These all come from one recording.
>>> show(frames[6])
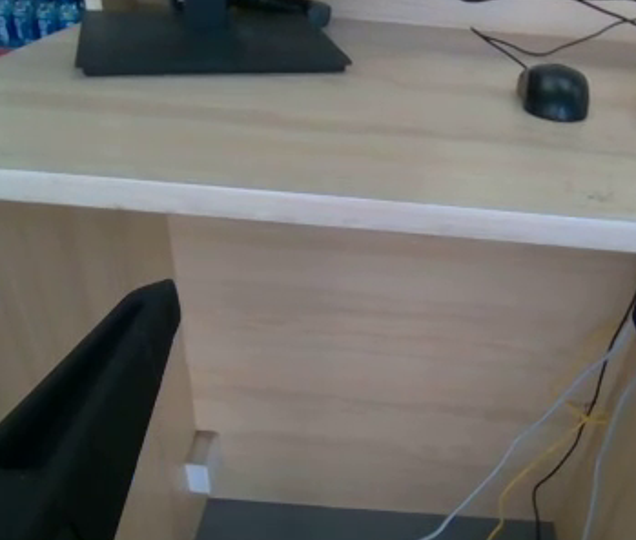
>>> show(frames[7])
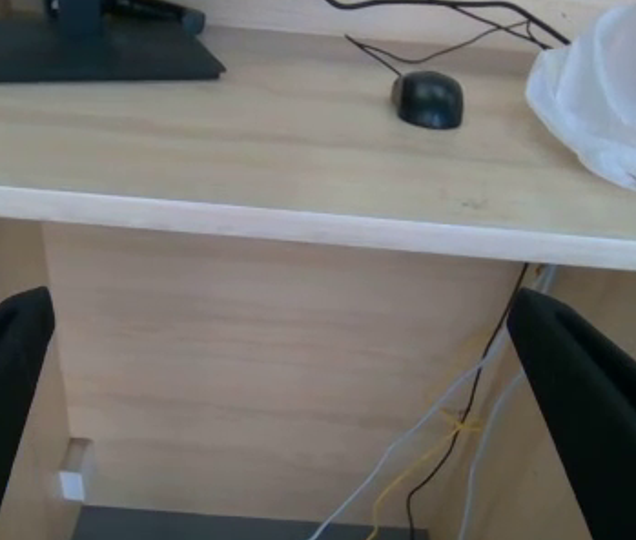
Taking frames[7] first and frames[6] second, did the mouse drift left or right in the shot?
Right

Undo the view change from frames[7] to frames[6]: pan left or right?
Right

